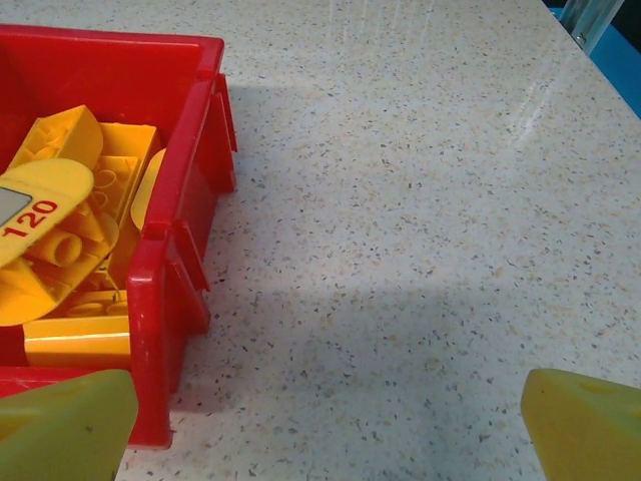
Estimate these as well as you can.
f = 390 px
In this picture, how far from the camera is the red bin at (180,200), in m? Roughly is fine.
0.14
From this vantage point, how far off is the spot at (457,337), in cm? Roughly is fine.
19
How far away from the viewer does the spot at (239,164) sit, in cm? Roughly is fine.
26
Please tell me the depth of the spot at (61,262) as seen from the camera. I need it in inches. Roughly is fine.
6
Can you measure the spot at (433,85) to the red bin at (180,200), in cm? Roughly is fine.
26
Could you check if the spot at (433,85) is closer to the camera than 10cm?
No
